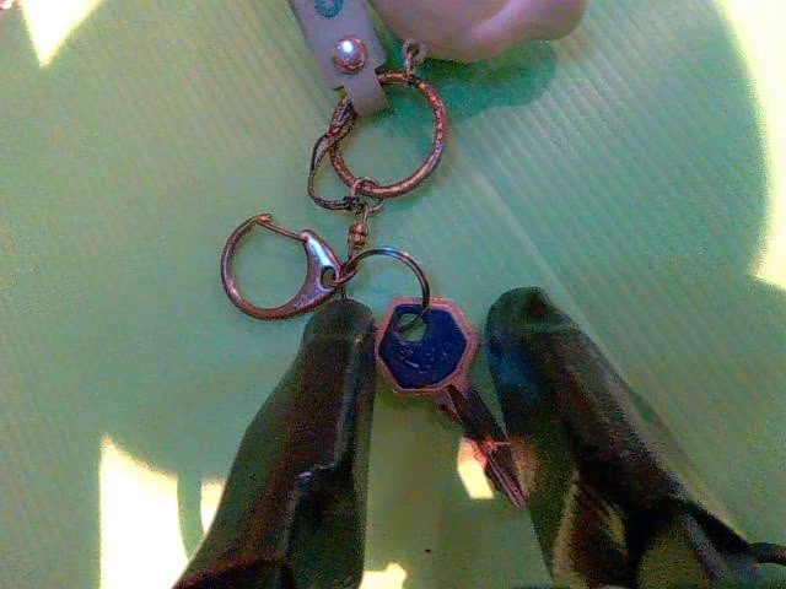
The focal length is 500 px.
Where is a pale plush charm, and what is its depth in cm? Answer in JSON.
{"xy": [459, 30], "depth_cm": 9.5}
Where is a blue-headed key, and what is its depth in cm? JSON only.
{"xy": [430, 365], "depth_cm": 10.1}
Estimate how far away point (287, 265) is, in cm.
11.2
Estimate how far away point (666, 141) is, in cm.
10.2
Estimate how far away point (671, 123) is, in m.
0.103
